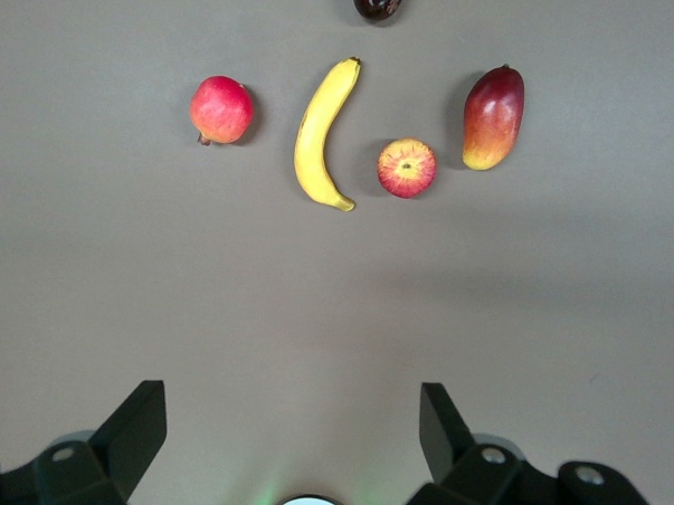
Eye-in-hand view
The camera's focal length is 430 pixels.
shift to point the gripper at the banana - 1.2 inches to the right, 8.7 inches up
the apple at pixel (407,167) side-to-side offset relative to the gripper - 4.5 inches to the right
the banana forward offset from the gripper tips along the approach axis - 15.2 inches
